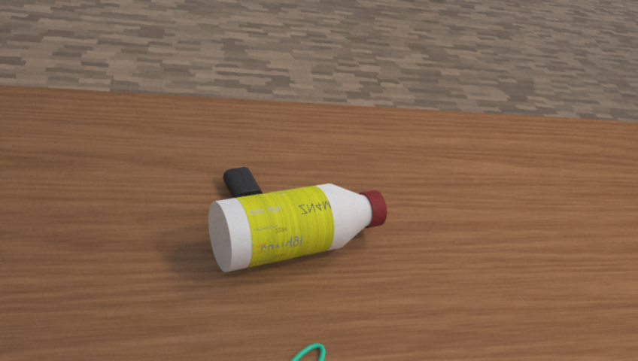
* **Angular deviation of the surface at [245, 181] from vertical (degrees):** 90
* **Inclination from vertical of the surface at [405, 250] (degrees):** 90
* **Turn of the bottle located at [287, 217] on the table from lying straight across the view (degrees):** 26
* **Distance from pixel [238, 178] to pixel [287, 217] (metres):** 0.09
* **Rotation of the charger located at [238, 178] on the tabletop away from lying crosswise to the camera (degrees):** 64
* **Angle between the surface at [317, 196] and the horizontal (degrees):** 3
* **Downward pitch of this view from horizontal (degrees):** 38
